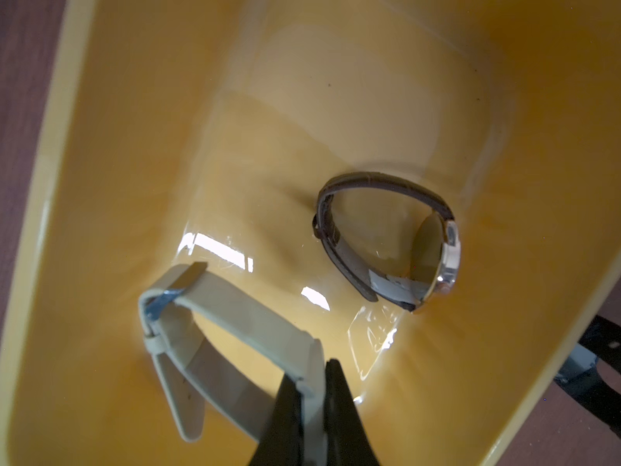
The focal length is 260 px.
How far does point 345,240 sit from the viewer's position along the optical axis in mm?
135

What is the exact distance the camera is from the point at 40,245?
6.8 centimetres

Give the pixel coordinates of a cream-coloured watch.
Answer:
[238,319]

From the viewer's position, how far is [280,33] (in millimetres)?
113

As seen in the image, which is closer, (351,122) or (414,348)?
(351,122)

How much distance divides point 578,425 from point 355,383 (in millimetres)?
181

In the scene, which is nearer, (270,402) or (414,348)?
(270,402)

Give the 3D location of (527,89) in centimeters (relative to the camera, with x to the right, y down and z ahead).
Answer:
(9.9, -6.1, 11.7)

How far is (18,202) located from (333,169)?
146 mm

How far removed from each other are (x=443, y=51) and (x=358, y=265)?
10.4cm

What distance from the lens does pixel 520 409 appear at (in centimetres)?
9.4

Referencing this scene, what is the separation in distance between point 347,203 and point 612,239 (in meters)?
0.096

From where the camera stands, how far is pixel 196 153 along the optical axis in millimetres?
120

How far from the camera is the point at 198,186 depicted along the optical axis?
124 mm

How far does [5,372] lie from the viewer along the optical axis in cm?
7.4

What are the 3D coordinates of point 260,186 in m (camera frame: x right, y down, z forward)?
(-0.024, -0.021, 0.127)

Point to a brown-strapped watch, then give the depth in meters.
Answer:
(392,242), 0.141 meters

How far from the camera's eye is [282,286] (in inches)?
5.56

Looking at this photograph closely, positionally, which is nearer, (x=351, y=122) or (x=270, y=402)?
(x=270, y=402)
